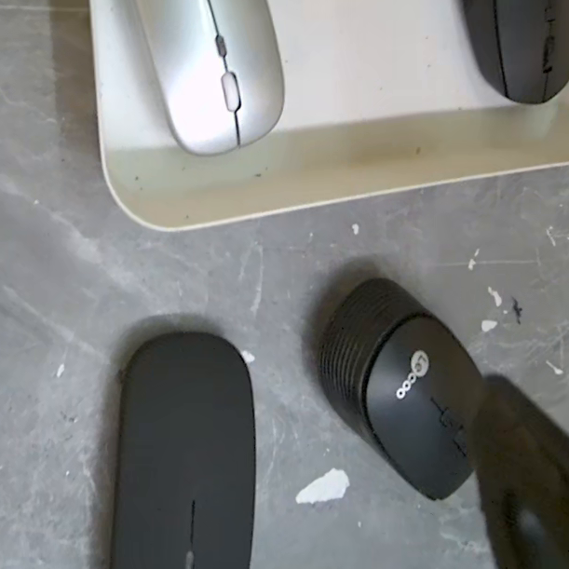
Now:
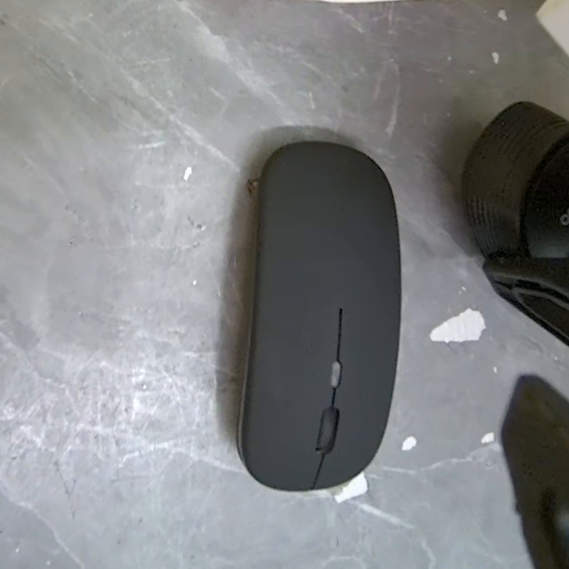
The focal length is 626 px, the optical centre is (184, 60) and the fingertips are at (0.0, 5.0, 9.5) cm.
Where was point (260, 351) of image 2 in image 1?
[120, 537]
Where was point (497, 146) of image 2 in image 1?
[348, 322]
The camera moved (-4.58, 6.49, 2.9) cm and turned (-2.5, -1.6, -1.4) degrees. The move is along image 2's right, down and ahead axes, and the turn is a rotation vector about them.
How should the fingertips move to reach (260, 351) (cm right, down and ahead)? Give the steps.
Same point in image 1: (120, 537)
Lens distortion: small, but non-square pixels can throw off triangulation
Depth by eye ≈ 20.6 cm
Right of the camera ≈ 2.5 cm
Down from the camera ≈ 9.0 cm
Offset = (right, down, depth) - fingertips = (2.5, 9.0, 20.6) - (0.0, 5.0, 9.5) = (2.5, 4.0, 11.1) cm
Between the fingers? no
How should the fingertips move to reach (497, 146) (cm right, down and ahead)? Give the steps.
Same point in image 1: (348, 322)
Lens distortion: small, but non-square pixels can throw off triangulation
Depth by eye ≈ 25.1 cm
Right of the camera ≈ 12.6 cm
Down from the camera ≈ 3.2 cm
Offset = (right, down, depth) - fingertips = (12.6, 3.2, 25.1) - (0.0, 5.0, 9.5) = (12.6, -1.8, 15.6) cm
Between the fingers? no
